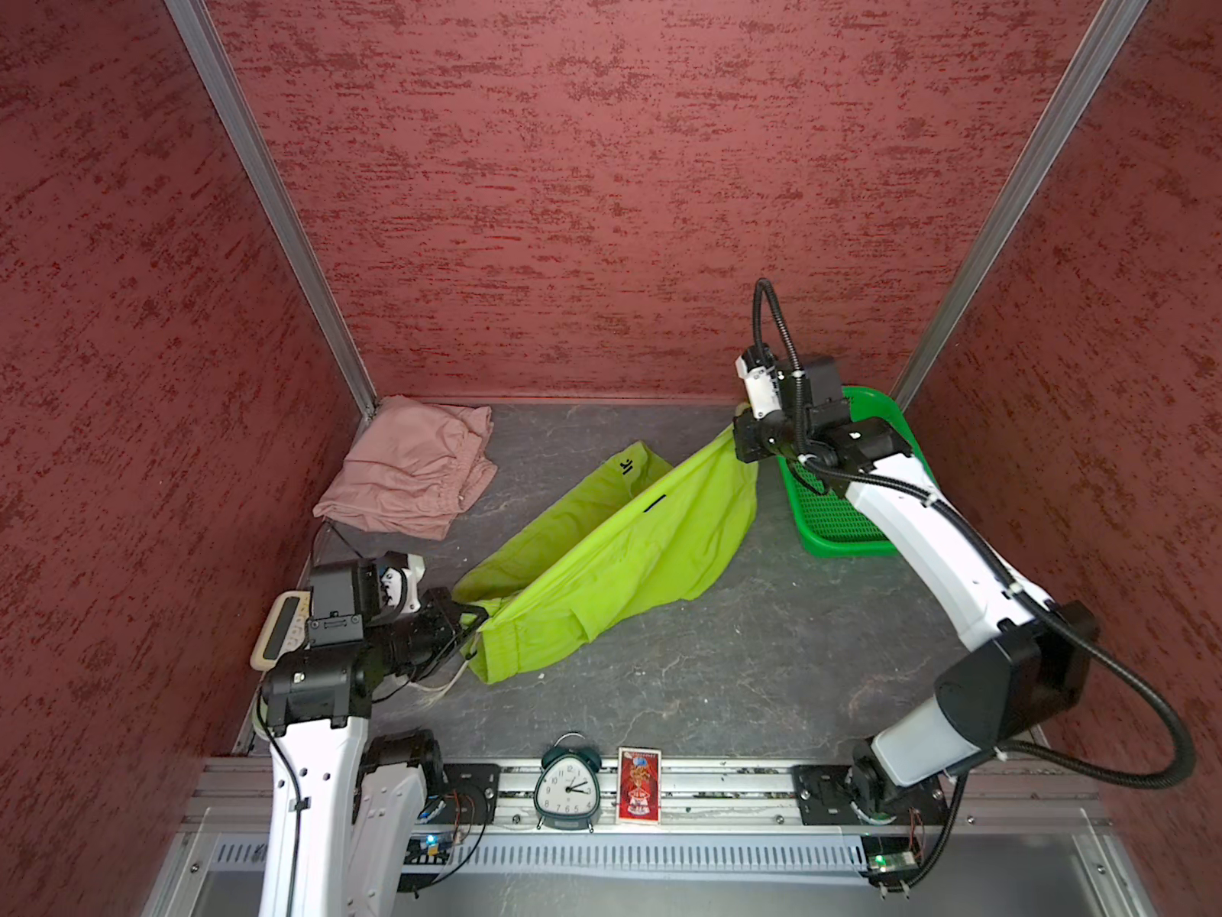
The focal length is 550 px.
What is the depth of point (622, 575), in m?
0.811
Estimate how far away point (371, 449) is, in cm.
112.0
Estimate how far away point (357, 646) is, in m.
0.492
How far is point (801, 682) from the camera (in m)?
0.865
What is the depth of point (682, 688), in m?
0.847
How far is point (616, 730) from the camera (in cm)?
80.9
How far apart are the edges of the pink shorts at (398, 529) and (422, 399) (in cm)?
27.9
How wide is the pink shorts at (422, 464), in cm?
30.0
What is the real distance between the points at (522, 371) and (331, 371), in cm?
38.5
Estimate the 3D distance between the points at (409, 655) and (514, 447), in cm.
61.0
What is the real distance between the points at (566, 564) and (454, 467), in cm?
44.4
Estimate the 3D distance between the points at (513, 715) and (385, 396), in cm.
78.1
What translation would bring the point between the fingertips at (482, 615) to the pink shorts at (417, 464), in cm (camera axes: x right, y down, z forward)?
-21.1, -19.1, 36.4
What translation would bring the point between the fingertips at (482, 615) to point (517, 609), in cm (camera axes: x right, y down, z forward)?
4.9, -1.2, -1.6
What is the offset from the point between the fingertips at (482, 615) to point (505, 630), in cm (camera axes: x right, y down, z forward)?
1.9, 4.0, 6.6
